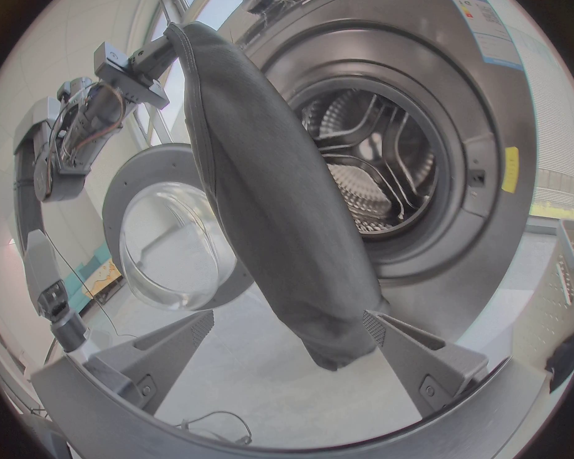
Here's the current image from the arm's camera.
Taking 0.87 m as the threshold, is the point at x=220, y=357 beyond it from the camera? No.
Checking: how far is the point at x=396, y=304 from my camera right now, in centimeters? Depth: 30.8 cm.
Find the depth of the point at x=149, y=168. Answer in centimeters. That's 25.9 cm.
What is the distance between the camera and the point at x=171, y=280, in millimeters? Depth: 362 mm.
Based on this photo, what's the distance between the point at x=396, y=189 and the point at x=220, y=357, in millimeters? roughly 873 mm
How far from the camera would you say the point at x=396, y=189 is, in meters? Depth: 0.439 m.
